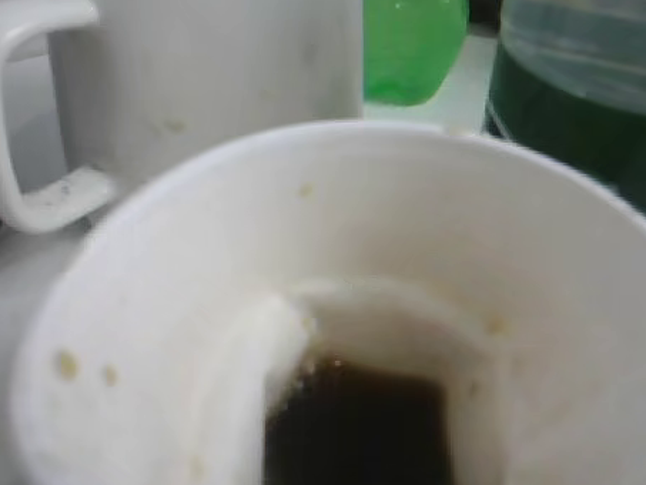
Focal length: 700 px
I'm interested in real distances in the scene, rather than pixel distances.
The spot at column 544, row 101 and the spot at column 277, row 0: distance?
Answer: Approximately 6.8 cm.
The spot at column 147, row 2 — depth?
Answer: The depth is 15.4 cm.
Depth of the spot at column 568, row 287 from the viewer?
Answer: Approximately 9.4 cm.
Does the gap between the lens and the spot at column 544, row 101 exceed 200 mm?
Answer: no
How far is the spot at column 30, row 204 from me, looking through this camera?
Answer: 16.7 cm from the camera.
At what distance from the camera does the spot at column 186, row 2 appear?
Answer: The camera is 15.4 cm from the spot at column 186, row 2.
